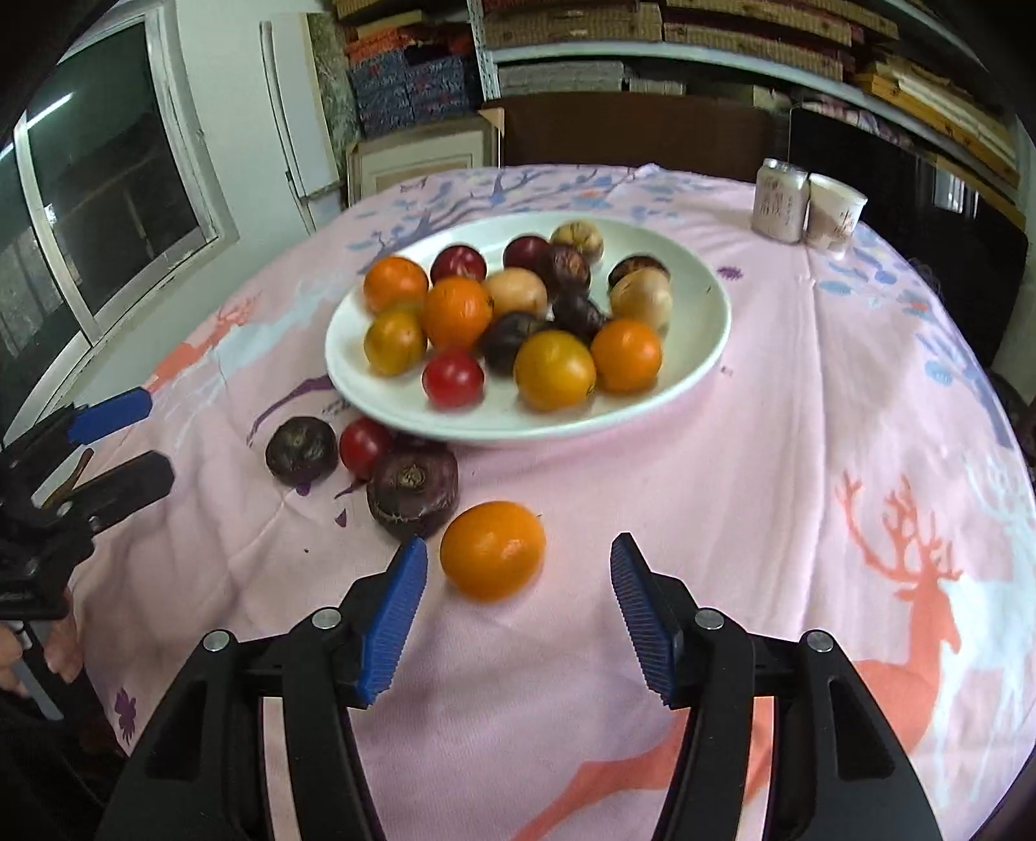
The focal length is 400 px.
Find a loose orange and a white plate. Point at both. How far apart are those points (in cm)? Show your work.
Loose orange: pixel (493, 548), depth ≈ 13.7 cm
White plate: pixel (703, 363), depth ≈ 17.3 cm
Offset in the image plane ≈ 12.2 cm
Depth offset = 17.3 - 13.7 = 3.6 cm
Total distance = sqrt(offset in the image plane^2 + depth offset^2) = sqrt(12.2^2 + 3.6^2) = 12.7 cm
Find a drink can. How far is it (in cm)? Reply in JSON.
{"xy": [781, 199], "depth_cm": 30.4}
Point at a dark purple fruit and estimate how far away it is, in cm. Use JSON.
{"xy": [302, 450], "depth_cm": 18.9}
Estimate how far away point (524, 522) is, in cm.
14.5
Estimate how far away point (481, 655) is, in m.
0.13
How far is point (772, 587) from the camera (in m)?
0.13
